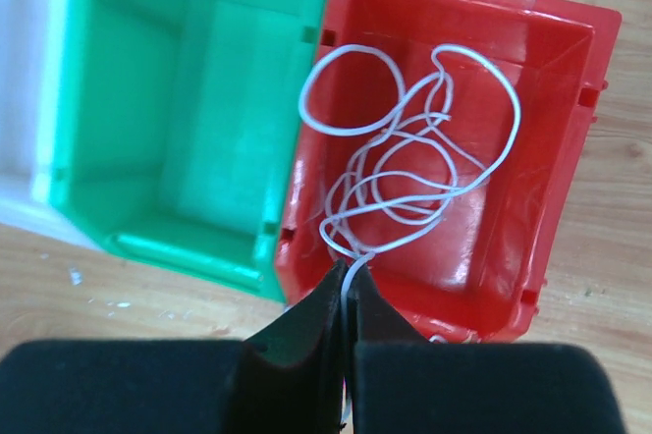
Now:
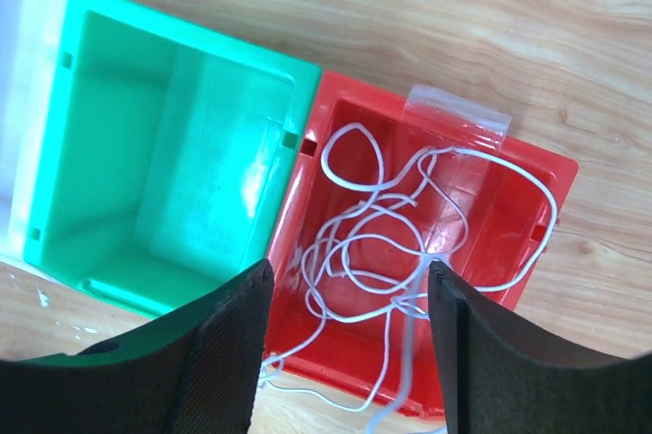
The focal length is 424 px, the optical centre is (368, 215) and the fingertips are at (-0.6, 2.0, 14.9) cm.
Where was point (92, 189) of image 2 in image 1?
[114, 135]
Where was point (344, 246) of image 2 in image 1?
[373, 181]
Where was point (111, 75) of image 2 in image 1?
[125, 8]
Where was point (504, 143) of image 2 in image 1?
[535, 1]
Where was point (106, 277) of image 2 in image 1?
[134, 231]
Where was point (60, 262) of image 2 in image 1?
[86, 209]
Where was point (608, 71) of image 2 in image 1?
out of view
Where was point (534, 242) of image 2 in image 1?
[583, 108]
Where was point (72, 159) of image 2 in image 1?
[91, 95]
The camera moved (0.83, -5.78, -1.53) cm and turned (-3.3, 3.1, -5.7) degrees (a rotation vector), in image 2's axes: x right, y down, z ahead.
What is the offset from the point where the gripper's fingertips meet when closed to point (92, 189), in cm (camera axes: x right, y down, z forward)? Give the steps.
Match in image 1: (114, 135)
Lens distortion: small
With the camera's turn undone = (114, 135) rotated by (3.3, -3.1, 5.7) degrees = (89, 79)
Parallax in y = 79 - 189 = -110 px
Pixels from centre = 79 - 215 = -136 px
Depth = (focal length * move down - pixels from centre * move ahead) / parallax = (424 * (-5.78) - (-136) * (-1.53)) / (-110) = (-2450.72 - 208.08) / (-110) = -2658.8 / (-110) = 24.2 cm
Right of the camera = (x - centre x) * depth / focal length = (92 - 368) * 24.2 / 424 = -15.8 cm
Down from the camera = (y - centre y) * depth / focal length = (189 - 215) * 24.2 / 424 = -1.5 cm
Offset = (right, down, depth) - fingertips = (-15.8, -1.5, 24.2) - (-0.6, 2.0, 14.9) = (-15.2, -3.5, 9.3) cm
Would the fingertips close on that exact spot? no
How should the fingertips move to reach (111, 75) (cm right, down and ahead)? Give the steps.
Match in image 1: (125, 8)
Lens distortion: small
With the camera's turn undone = (125, 8) rotated by (3.3, -3.1, 5.7) degrees = (110, -57)
Parallax in y = -57 - 75 = -132 px
Pixels from centre = -57 - 215 = -272 px
Depth = (focal length * move down - pixels from centre * move ahead) / parallax = (424 * (-5.78) - (-272) * (-1.53)) / (-132) = (-2450.72 - 416.16) / (-132) = -2866.88 / (-132) = 21.7 cm
Right of the camera: about -13.3 cm
Down from the camera: about -7.3 cm
Offset = (right, down, depth) - fingertips = (-13.3, -7.3, 21.7) - (-0.6, 2.0, 14.9) = (-12.7, -9.3, 6.8) cm
Would the fingertips close on that exact spot? no
